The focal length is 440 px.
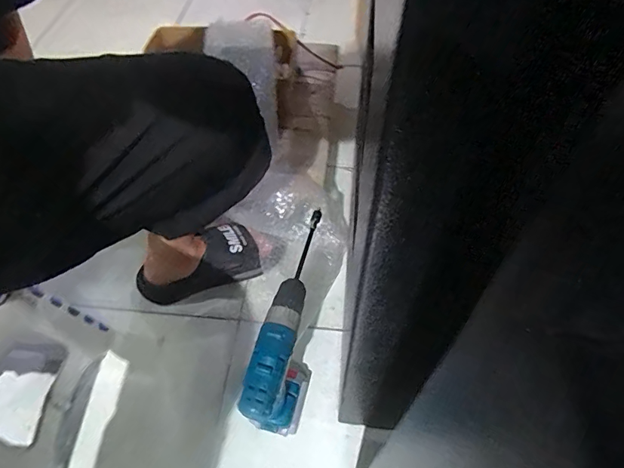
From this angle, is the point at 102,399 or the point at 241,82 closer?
the point at 241,82

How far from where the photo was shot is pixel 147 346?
77.5 centimetres

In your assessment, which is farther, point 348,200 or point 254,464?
point 348,200

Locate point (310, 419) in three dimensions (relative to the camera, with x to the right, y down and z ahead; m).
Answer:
(-0.002, 0.296, 0.703)

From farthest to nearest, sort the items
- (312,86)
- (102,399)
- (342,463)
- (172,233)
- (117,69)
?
(312,86) → (102,399) → (342,463) → (172,233) → (117,69)

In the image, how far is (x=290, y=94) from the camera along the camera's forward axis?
3.041 feet

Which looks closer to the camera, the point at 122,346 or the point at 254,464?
the point at 254,464

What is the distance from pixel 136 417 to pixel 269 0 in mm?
1458

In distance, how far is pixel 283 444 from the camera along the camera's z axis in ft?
2.230

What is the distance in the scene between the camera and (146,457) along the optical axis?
674 millimetres

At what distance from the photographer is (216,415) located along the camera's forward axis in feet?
2.308

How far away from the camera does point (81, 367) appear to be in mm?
711

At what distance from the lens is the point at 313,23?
5.201 ft

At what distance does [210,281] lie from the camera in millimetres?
804

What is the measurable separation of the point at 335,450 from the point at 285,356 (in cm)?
21.9

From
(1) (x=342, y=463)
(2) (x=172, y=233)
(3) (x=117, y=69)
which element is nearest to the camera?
(3) (x=117, y=69)

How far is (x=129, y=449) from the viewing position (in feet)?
2.240

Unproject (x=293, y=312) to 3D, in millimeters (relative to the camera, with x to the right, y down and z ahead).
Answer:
(-25, 103, 582)

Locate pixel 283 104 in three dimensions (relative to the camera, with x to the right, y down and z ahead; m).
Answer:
(-0.061, -0.273, 0.929)

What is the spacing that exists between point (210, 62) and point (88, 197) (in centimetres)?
18.5

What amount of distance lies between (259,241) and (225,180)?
33.6 cm

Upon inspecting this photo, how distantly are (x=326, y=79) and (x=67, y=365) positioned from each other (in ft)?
2.678

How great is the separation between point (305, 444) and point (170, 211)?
1.370 feet
